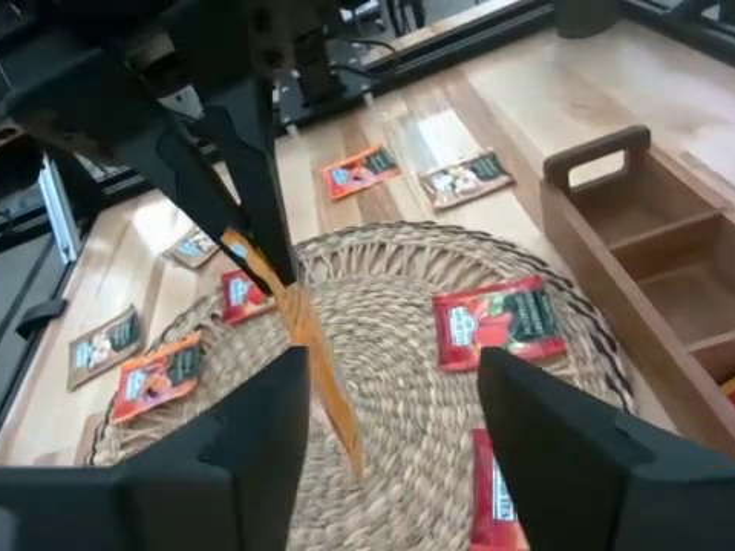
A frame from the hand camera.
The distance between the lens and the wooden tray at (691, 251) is 30 centimetres.
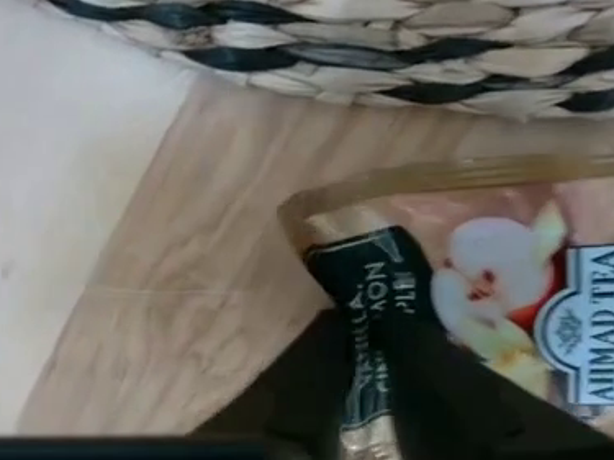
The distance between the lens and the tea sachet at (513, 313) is 9 centimetres.
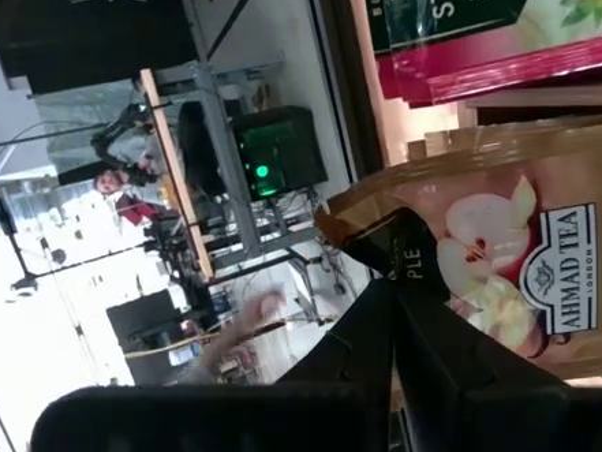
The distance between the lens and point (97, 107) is 370 centimetres.
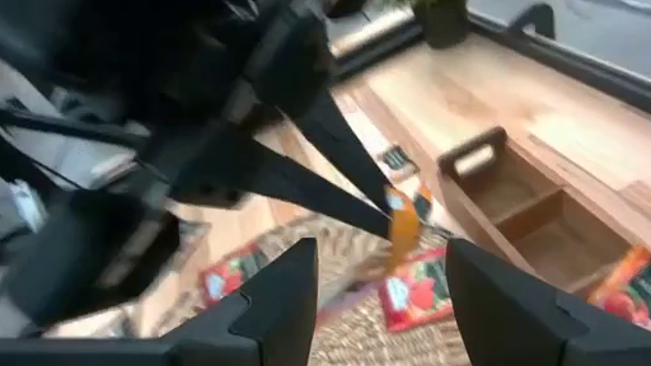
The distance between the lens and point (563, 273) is 31 centimetres.
